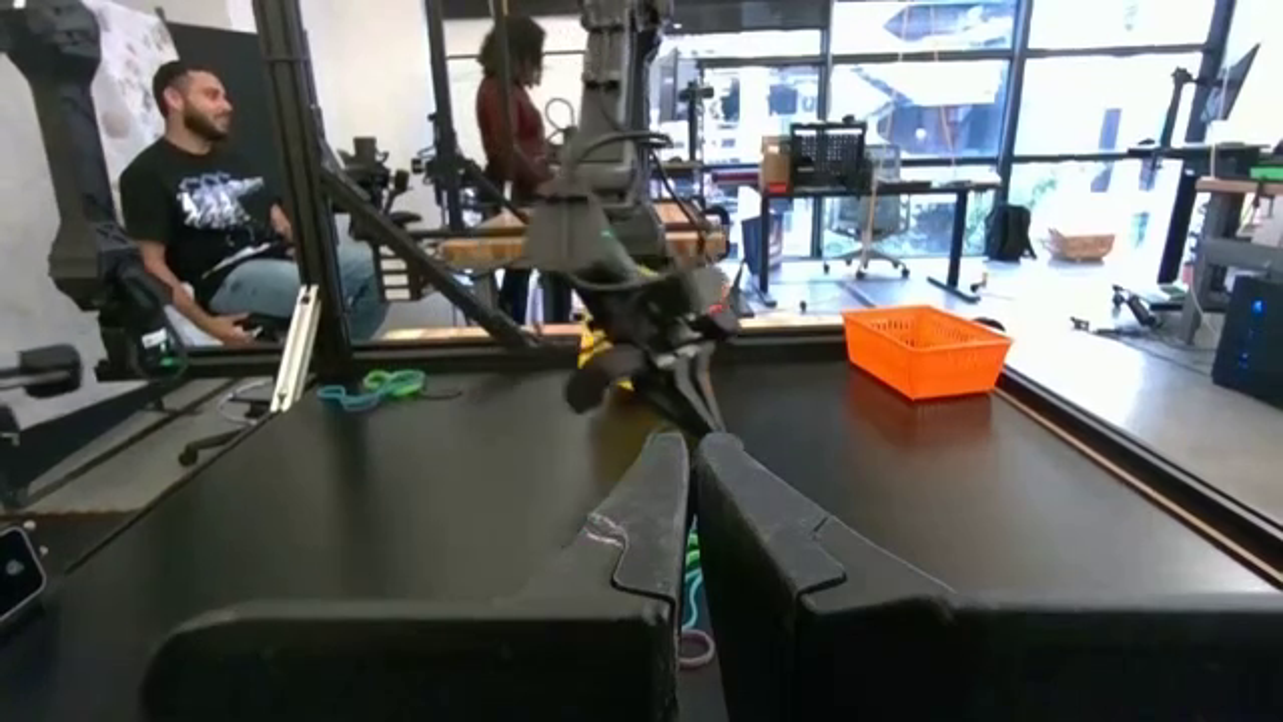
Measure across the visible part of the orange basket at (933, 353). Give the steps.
Actual size ≈ 15.5 cm
Opposite edges: (848, 353), (1005, 353)
Apparent size = 1005 − 848 = 157 px
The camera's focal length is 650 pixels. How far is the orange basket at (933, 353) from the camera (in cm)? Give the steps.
Depth = focal length × actual size / apparent size = 650 × 15.5 / 157 = 64.2 cm
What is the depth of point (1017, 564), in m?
0.377
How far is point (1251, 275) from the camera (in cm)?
253.4
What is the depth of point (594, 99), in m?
0.566
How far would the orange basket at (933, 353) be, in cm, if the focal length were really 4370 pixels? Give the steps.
Depth = focal length × actual size / apparent size = 4370 × 15.5 / 157 = 431.4 cm
